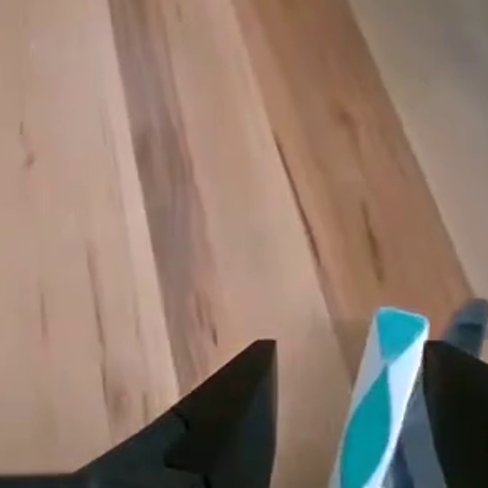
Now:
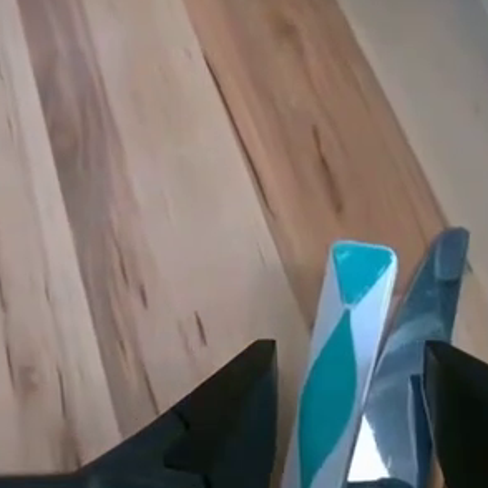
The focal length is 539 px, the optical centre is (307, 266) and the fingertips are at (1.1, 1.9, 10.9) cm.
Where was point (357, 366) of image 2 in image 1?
[392, 415]
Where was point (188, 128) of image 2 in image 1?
[259, 199]
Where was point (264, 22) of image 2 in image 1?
[326, 112]
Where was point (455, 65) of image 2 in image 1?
[486, 155]
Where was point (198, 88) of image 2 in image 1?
[268, 165]
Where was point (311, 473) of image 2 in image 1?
out of view
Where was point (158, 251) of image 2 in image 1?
[229, 301]
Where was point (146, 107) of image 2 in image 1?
[224, 178]
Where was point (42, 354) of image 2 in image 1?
[130, 379]
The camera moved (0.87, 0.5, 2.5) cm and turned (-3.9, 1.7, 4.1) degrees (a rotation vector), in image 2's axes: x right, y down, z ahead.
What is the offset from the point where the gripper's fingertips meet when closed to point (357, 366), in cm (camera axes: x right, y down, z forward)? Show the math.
Match in image 1: (392, 415)
Lens distortion: small
Without the rotation = (392, 415) rotated by (3.9, -1.7, -4.1) degrees = (383, 370)
Shift in x = 383 − 357 = 26 px
Pixels from centre = 383 − 307 = 76 px
Depth = (focal length × move right − pixels from centre × move ahead) ÷ shift = (539 × 0.87 − 76 × 2.5) ÷ 26 = (468.93 − 190) ÷ 26 = 278.93 ÷ 26 = 10.7 cm
Right of the camera = (x − centre x) × depth ÷ focal length = (357 − 307) × 10.7 ÷ 539 = 1.0 cm
Down from the camera = (y − centre y) × depth ÷ focal length = (366 − 266) × 10.7 ÷ 539 = 2.0 cm
From the fingertips = (right, down, depth) − fingertips = (1.0, 2.0, 10.7) − (1.1, 1.9, 10.9) = (-0.1, 0.1, -0.2) cm
If I closed now, would that point be between the fingertips? yes
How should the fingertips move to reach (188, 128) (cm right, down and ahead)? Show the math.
Match in image 1: (259, 199)
Lens distortion: small
Without the rotation = (259, 199) rotated by (3.9, -1.7, -4.1) degrees = (236, 165)
Shift in x = 236 − 188 = 48 px
Pixels from centre = 236 − 307 = -71 px
Depth = (focal length × move right − pixels from centre × move ahead) ÷ shift = (539 × 0.87 − (-71) × 2.5) ÷ 48 = (468.93 − (-177.5)) ÷ 48 = 646.43 ÷ 48 = 13.5 cm
Right of the camera = (x − centre x) × depth ÷ focal length = (188 − 307) × 13.5 ÷ 539 = -3.0 cm
Down from the camera = (y − centre y) × depth ÷ focal length = (128 − 266) × 13.5 ÷ 539 = -3.5 cm
From the fingertips = (right, down, depth) − fingertips = (-3.0, -3.5, 13.5) − (1.1, 1.9, 10.9) = (-4.1, -5.4, 2.6) cm
If I closed now, would that point be between the fingertips? no
